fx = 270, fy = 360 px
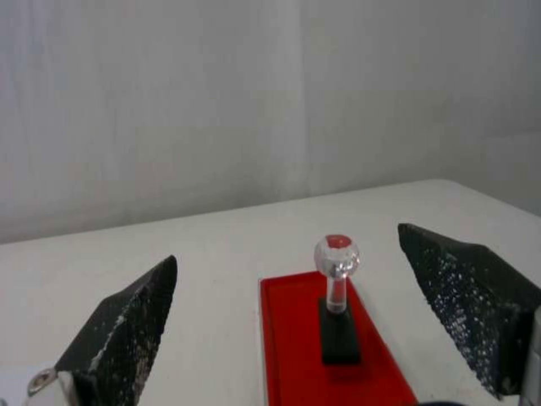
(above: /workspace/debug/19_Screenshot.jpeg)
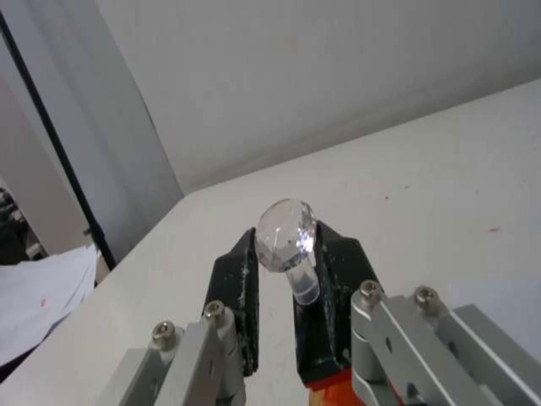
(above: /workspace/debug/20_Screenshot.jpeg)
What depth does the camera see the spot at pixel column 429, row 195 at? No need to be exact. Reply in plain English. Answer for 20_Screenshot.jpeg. Maybe 26 cm.
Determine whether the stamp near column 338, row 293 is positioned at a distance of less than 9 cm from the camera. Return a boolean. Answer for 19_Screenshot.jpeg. False
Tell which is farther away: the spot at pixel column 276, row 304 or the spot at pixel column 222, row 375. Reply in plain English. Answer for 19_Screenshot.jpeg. My answer is the spot at pixel column 276, row 304.
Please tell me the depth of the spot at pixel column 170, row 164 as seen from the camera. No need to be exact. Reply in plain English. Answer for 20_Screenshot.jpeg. Close to 67 cm.
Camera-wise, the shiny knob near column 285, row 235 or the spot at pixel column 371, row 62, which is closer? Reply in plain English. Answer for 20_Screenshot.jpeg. The shiny knob near column 285, row 235, it seems.
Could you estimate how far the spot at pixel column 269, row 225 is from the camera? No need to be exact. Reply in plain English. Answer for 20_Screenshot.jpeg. Depth: 12 cm.
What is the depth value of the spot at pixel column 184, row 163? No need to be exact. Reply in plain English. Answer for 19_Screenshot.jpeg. That's 48 cm.
